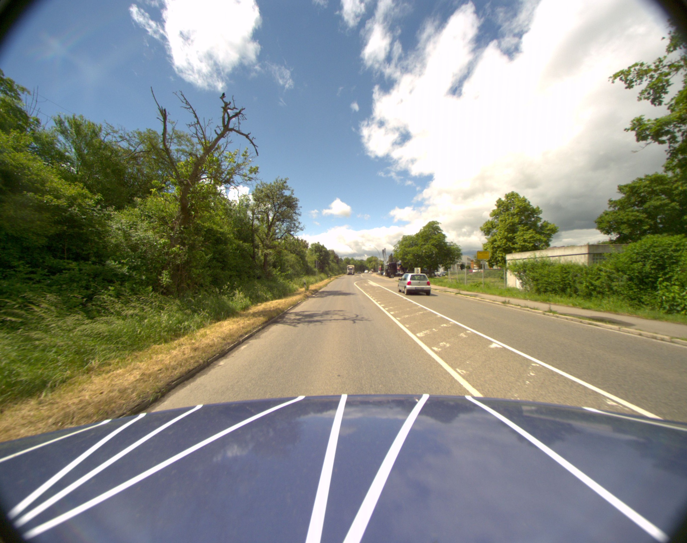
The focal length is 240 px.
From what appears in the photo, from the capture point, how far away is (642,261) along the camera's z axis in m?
8.80

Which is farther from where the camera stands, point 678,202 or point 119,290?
point 678,202

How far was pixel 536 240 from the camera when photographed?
28493 mm

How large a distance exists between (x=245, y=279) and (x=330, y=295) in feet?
19.0

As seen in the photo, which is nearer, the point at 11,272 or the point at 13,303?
the point at 13,303

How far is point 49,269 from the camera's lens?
20.3 ft

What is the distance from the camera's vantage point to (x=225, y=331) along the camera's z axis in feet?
22.7

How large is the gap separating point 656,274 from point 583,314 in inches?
104

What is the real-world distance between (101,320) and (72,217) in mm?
3179

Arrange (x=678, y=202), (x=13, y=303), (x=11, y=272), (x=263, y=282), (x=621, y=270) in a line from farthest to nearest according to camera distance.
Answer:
1. (x=678, y=202)
2. (x=263, y=282)
3. (x=621, y=270)
4. (x=11, y=272)
5. (x=13, y=303)

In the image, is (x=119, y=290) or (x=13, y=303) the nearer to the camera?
(x=13, y=303)

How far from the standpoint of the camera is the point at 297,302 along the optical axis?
493 inches

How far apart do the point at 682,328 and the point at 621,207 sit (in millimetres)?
30376

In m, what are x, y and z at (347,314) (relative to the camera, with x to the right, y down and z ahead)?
(0.09, 1.56, 9.42)

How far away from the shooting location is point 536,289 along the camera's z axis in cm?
1382

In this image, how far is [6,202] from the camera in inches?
222

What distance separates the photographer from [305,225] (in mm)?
20037

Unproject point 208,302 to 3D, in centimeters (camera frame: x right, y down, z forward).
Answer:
(-525, 109, 929)

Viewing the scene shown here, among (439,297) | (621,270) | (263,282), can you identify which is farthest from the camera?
(263,282)

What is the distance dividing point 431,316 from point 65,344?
899 centimetres

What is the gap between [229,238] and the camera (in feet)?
44.2

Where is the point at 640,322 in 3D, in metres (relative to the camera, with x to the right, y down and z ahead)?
(9.30, 1.50, 7.58)

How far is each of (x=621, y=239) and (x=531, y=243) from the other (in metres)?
7.57
